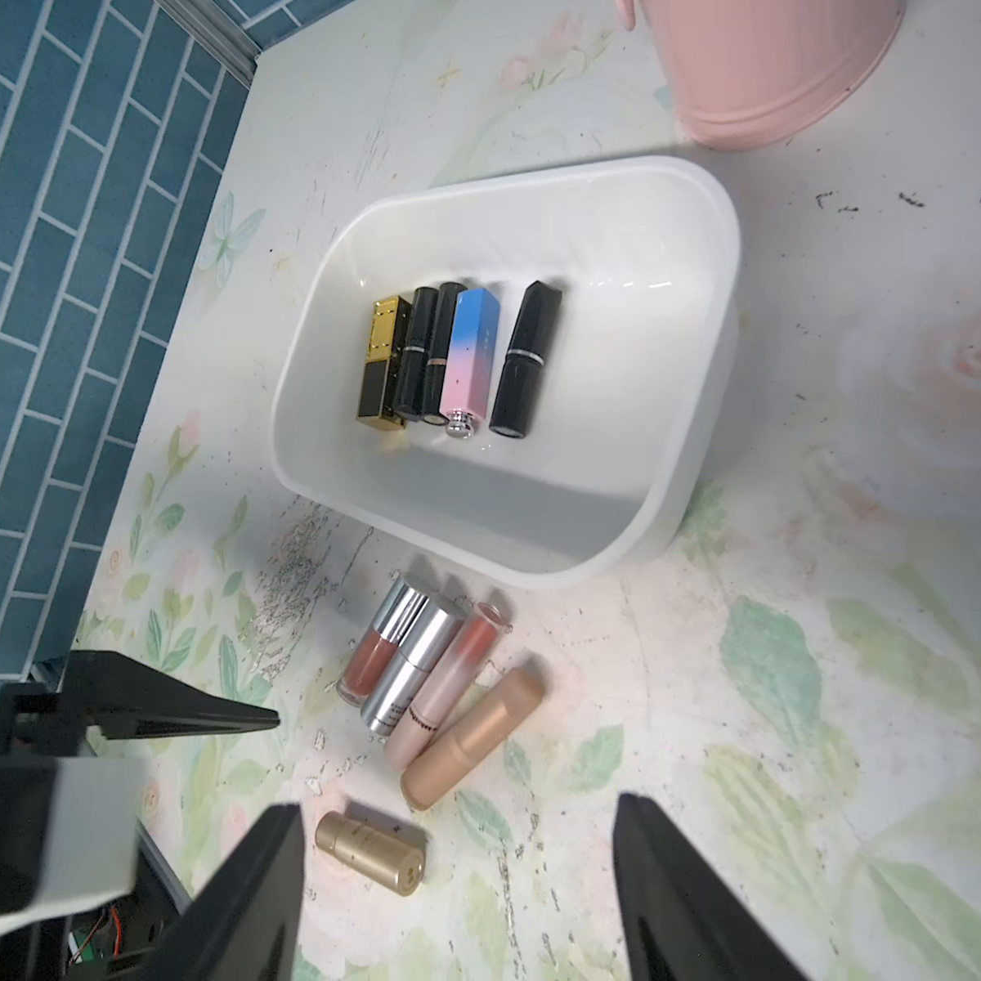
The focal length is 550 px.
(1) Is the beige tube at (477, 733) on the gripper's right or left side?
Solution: The answer is right.
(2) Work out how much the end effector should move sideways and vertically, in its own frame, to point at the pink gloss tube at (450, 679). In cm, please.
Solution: It's 0.1 cm right and 11.1 cm down.
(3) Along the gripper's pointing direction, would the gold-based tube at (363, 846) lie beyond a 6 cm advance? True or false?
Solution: True.
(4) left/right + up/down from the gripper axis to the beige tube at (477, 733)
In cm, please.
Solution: The gripper should go 1.4 cm right and 12.1 cm down.
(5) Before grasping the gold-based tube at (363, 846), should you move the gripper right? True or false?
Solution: False.
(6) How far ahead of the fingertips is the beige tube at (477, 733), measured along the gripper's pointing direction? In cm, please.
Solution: 13.0 cm ahead.
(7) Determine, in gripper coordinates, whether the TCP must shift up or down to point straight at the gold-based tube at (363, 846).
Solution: Shift down.
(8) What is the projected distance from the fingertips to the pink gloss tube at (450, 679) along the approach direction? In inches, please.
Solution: 6.0 in ahead.
